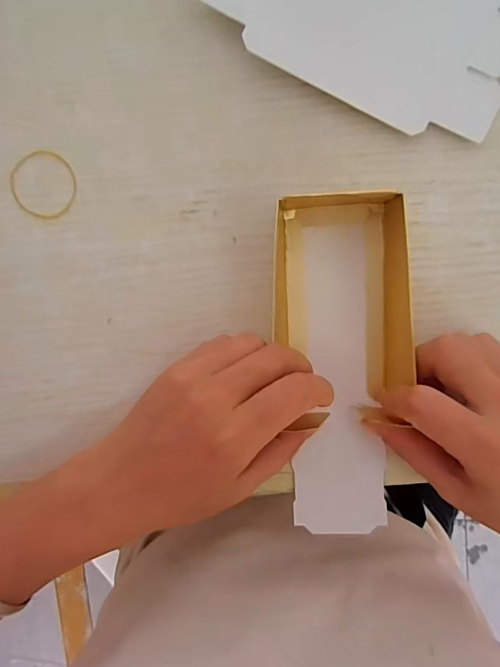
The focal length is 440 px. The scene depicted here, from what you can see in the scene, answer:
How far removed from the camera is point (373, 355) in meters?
0.24

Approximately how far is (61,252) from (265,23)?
0.16 m

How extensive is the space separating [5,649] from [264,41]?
1341 mm

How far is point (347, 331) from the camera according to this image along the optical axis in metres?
0.24

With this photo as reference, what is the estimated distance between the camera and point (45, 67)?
0.767 ft

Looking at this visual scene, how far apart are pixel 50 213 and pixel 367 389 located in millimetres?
198

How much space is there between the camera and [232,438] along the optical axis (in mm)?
184

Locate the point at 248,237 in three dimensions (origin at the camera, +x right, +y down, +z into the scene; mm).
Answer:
(-1, -52, 239)

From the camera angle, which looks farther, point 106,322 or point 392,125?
point 106,322

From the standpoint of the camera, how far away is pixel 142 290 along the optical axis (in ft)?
0.80

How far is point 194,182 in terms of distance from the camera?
9.31 inches

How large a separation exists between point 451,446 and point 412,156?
146 millimetres

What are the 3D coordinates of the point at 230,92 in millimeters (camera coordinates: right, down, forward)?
(-10, -123, 226)

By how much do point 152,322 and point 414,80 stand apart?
0.18 meters

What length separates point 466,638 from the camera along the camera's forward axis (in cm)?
20.6

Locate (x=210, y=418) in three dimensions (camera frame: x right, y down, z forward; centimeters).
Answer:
(-1.7, 3.6, 18.7)

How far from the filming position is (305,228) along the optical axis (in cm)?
23.5

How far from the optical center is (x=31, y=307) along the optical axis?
0.24 meters
